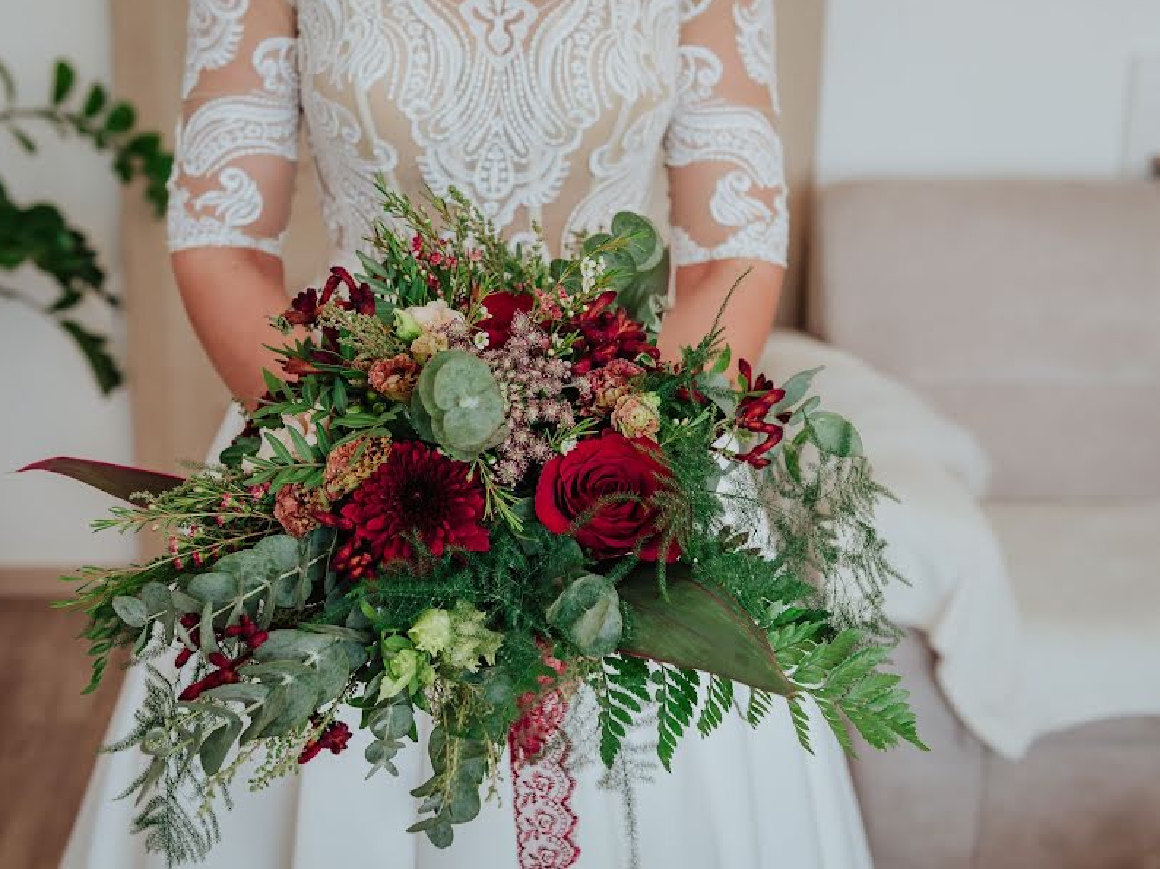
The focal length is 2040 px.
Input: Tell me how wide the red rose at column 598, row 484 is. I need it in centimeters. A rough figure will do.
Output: It's about 7 cm across.
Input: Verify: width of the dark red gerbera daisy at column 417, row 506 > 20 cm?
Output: No.
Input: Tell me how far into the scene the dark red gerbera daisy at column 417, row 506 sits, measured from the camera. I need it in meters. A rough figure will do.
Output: 1.15 m or so.
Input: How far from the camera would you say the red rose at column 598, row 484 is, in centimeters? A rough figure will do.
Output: That's 115 cm.
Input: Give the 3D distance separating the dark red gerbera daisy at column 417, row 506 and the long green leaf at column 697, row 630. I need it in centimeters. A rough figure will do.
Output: Close to 17 cm.
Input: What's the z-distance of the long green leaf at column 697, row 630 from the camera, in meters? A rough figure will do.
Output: Estimated at 1.14 m.
